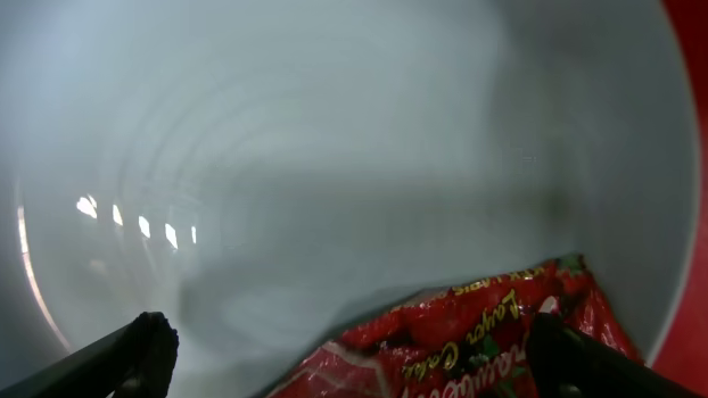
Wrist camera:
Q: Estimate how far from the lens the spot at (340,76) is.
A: 9.6 centimetres
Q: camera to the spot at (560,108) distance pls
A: 9.9 centimetres
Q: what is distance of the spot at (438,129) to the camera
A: 10.0 centimetres
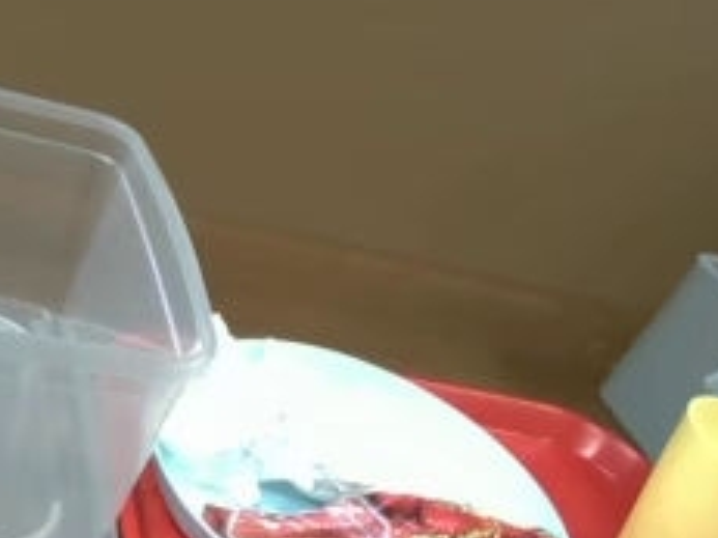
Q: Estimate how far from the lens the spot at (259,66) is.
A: 61.7 centimetres
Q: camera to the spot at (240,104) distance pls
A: 62.5 centimetres
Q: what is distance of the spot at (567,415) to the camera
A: 56.2 centimetres
